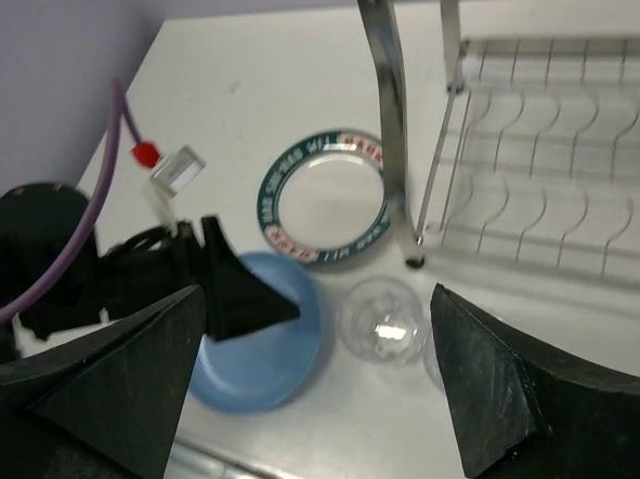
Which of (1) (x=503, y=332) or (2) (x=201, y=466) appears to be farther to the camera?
(2) (x=201, y=466)

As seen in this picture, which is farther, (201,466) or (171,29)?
(171,29)

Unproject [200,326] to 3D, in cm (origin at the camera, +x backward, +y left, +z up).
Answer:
(-14.9, 4.2, -3.0)

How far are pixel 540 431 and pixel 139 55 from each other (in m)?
1.028

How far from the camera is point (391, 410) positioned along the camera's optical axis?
17.89 inches

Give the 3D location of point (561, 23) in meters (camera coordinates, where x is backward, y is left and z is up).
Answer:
(-0.600, -0.347, 0.312)

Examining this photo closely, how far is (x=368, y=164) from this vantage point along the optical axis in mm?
598

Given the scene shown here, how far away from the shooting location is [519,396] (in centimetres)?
7.9

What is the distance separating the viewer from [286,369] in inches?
19.84

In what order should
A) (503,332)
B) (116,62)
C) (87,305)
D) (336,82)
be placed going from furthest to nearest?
1. (116,62)
2. (336,82)
3. (87,305)
4. (503,332)

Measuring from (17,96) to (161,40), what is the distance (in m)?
0.309

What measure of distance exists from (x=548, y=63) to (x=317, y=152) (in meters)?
0.336

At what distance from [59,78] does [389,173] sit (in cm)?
69.4

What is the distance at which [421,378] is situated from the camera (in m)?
0.458

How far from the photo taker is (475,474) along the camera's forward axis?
10.3cm

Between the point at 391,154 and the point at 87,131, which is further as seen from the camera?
the point at 87,131

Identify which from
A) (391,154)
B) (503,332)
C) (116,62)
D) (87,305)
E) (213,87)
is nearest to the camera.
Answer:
(503,332)

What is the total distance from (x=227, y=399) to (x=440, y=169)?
1.298 ft

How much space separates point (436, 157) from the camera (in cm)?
56.0

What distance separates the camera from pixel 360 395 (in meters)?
0.471

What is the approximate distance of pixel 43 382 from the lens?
71mm

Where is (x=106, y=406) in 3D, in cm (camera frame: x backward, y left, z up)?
(-8.8, 4.4, -3.5)

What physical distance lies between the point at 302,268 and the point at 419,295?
14.8 cm
